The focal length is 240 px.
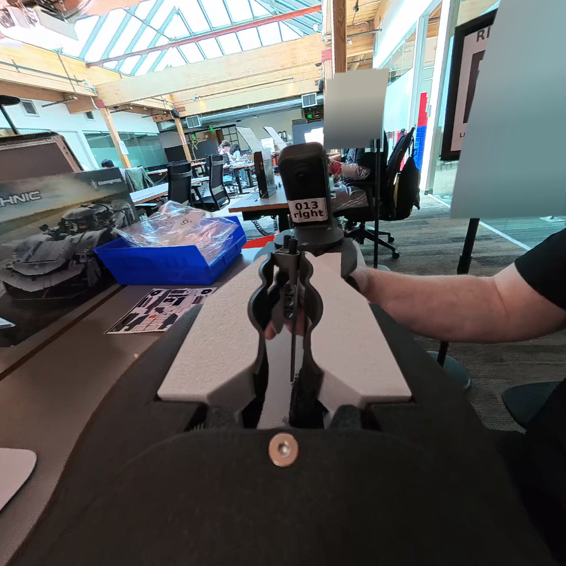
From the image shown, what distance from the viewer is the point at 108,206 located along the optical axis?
608 mm

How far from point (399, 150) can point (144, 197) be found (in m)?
2.437

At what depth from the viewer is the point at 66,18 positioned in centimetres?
322.3

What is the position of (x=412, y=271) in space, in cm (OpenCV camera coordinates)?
(103.4, -8.9, 192.3)

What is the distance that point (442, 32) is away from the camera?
294.9 cm

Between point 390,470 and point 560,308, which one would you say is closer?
point 390,470

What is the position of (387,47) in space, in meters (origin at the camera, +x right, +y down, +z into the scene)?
(2.096, -4.709, 4.829)

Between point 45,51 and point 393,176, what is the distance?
698.4cm

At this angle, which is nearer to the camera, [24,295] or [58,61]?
[24,295]

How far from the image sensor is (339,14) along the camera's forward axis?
9.417 feet

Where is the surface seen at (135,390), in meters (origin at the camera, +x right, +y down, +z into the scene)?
(-0.039, 0.028, 0.065)

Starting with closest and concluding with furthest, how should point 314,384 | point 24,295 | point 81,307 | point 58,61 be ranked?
point 314,384, point 24,295, point 81,307, point 58,61

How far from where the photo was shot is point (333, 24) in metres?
2.920

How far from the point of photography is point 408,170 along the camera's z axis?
6.241ft

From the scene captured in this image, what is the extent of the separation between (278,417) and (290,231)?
7.92 inches

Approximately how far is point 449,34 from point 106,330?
4.580 meters

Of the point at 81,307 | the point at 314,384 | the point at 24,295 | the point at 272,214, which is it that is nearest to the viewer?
the point at 314,384

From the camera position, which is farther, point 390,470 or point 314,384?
point 314,384

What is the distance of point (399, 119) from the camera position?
4.557 meters

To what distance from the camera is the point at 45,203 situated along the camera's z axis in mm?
488

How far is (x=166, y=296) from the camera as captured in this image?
1.749 feet

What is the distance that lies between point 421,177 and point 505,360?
361.3cm

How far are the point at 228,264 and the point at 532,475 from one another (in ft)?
1.935
